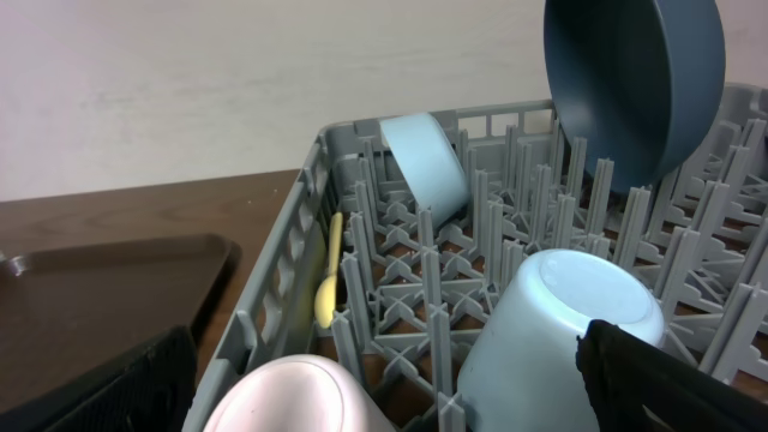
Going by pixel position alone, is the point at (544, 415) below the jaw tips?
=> yes
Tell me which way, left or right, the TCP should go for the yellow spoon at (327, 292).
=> left
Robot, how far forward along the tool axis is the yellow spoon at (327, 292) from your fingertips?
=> 19 cm
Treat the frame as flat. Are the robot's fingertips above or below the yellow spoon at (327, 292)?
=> below
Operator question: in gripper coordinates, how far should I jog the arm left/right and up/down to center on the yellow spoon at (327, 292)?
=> left 4 cm and down 12 cm
